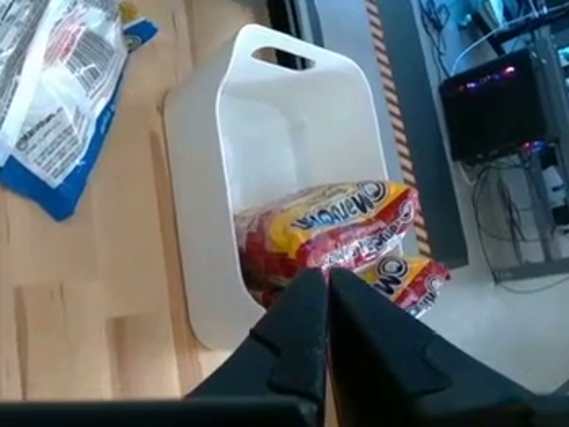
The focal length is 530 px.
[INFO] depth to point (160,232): 33 cm.
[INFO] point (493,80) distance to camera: 276 cm.
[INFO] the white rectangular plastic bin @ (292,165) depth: 42 cm.
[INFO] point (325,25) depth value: 214 cm.
